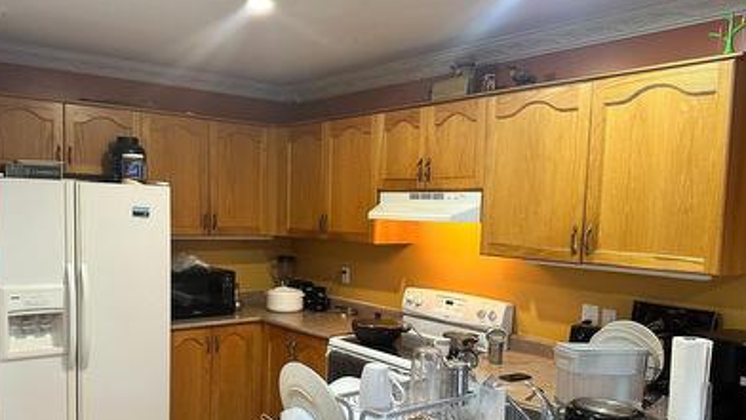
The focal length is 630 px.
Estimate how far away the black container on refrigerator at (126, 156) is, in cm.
359.5
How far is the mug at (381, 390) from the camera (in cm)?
151.3
